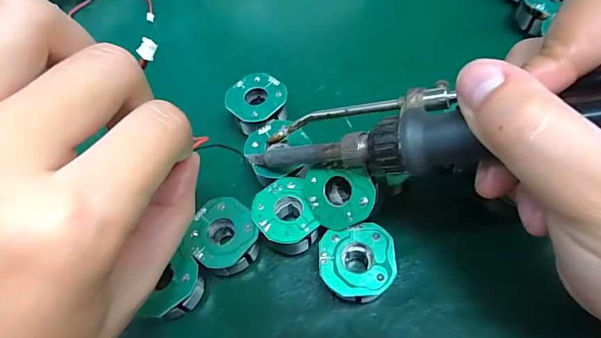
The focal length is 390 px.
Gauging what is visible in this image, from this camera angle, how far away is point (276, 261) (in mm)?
183

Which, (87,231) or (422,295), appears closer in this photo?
(87,231)

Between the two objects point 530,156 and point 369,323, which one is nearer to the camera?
point 530,156

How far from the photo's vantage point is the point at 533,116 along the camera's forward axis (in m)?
0.093

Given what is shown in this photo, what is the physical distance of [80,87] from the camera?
0.311 feet

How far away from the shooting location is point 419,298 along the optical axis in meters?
0.168

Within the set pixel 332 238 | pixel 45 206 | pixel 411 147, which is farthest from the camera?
pixel 332 238

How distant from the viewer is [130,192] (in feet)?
0.294

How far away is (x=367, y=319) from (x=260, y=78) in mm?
132

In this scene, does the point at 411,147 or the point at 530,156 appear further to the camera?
the point at 411,147

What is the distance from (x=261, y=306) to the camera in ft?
0.573

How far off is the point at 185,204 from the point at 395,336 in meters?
0.099

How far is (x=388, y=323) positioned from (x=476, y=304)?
0.125 feet

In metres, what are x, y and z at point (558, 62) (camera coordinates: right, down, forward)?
(0.068, -0.028, 0.104)

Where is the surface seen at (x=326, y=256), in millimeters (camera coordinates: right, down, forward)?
(10, 36, 160)

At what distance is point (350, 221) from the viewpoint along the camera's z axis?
160 mm

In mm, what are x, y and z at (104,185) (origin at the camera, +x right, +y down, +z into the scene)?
(-43, 4, 86)

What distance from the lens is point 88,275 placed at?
8.5 cm

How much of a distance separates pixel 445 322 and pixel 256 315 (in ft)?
0.262

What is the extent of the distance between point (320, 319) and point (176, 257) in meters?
0.067

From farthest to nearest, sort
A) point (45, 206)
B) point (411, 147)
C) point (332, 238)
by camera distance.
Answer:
point (332, 238) > point (411, 147) > point (45, 206)

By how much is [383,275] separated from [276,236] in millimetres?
46

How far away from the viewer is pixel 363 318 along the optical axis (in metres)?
0.165
